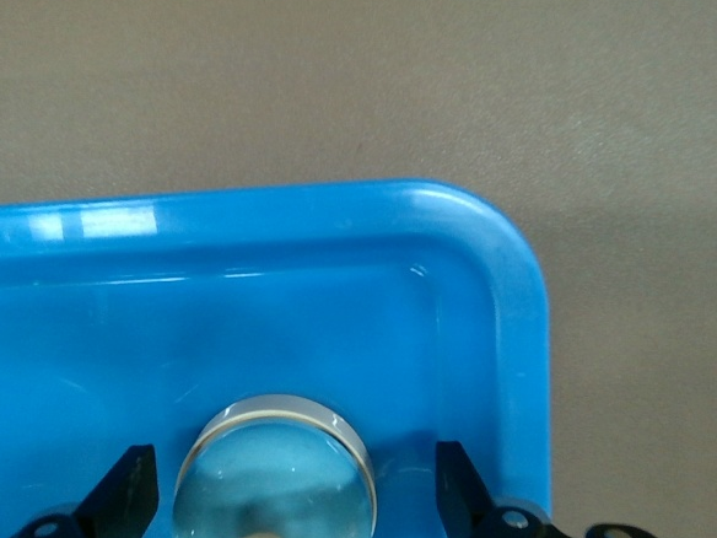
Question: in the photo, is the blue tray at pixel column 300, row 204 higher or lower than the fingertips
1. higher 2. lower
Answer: 1. higher

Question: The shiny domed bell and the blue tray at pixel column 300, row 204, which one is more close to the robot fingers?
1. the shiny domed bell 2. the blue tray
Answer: 1. the shiny domed bell

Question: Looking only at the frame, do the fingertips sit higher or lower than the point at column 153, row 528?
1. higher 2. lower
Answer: 1. higher

